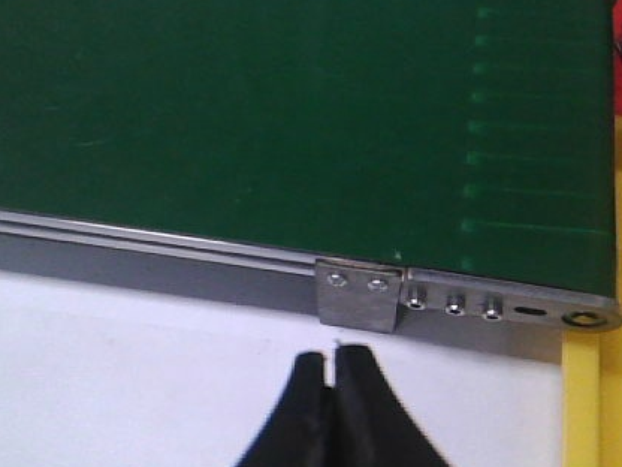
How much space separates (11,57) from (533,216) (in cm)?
22.6

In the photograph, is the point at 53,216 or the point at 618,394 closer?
the point at 53,216

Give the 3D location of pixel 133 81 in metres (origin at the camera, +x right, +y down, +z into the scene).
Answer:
(-0.074, -0.064, 0.309)

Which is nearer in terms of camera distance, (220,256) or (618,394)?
(220,256)

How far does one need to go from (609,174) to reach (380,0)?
0.403 feet

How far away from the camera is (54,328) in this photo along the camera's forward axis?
0.341 metres

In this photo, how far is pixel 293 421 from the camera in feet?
0.296

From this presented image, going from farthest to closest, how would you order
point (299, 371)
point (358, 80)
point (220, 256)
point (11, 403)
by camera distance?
1. point (11, 403)
2. point (358, 80)
3. point (220, 256)
4. point (299, 371)

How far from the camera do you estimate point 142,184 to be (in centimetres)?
28.9

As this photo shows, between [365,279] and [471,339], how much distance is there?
0.080 meters

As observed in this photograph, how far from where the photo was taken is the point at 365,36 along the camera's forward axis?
0.315 metres

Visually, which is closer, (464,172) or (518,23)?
(464,172)

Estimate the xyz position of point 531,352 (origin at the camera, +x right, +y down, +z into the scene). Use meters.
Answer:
(0.098, 0.053, 0.328)

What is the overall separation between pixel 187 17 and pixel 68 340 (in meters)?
0.154

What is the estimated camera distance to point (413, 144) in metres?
0.293

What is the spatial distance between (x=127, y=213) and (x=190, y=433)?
0.101 meters

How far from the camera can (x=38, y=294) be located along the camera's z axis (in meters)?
0.349

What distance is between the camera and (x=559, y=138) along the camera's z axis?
0.292m

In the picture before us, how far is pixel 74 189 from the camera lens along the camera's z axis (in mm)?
289

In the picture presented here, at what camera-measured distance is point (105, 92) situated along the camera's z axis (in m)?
0.308

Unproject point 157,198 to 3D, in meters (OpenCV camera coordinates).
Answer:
(-0.059, -0.014, 0.286)

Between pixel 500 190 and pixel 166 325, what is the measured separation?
16.1 centimetres

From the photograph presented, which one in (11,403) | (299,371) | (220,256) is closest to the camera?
(299,371)
